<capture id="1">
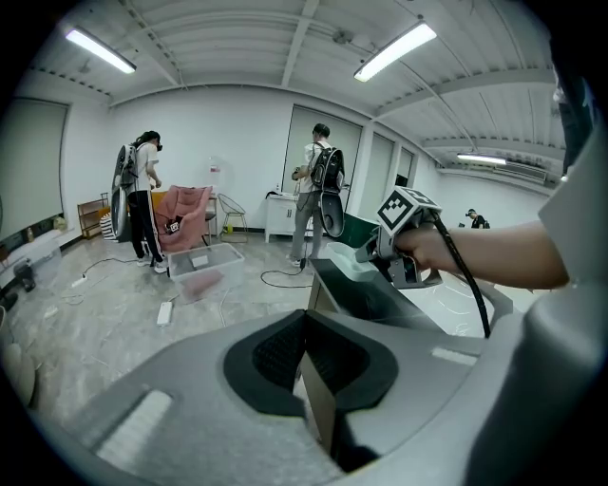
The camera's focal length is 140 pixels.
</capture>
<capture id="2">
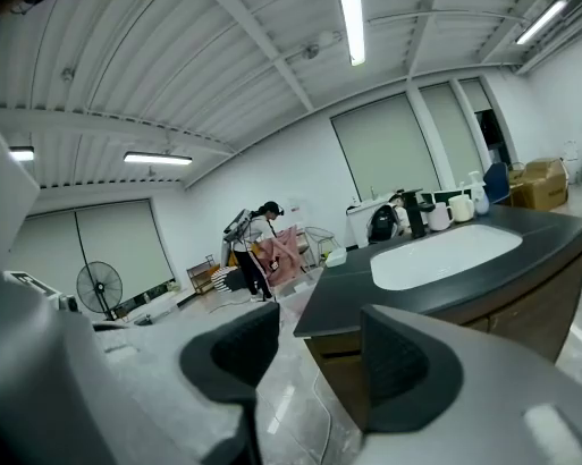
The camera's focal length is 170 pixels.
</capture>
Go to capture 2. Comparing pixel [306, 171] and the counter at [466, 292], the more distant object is pixel [306, 171].
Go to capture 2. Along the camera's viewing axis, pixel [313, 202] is 3.18 meters out.
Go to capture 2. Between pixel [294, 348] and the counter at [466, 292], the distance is 1.38 meters.
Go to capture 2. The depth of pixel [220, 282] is 3.63 meters.
